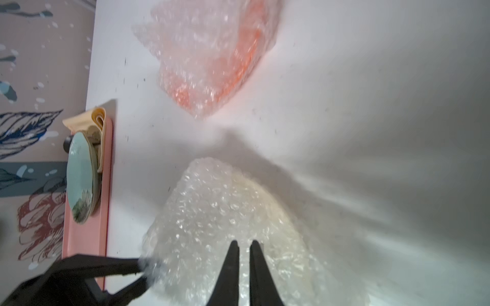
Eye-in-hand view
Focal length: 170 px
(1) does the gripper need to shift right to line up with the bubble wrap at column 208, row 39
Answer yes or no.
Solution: No
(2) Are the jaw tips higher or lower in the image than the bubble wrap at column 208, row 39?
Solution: The jaw tips are lower in the image.
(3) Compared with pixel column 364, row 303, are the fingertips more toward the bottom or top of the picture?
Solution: The fingertips are nearer the top of the picture than pixel column 364, row 303.
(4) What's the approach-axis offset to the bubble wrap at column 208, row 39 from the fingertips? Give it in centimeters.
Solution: The forward distance from the fingertips along the gripper's axis to the bubble wrap at column 208, row 39 is 11.8 centimeters.
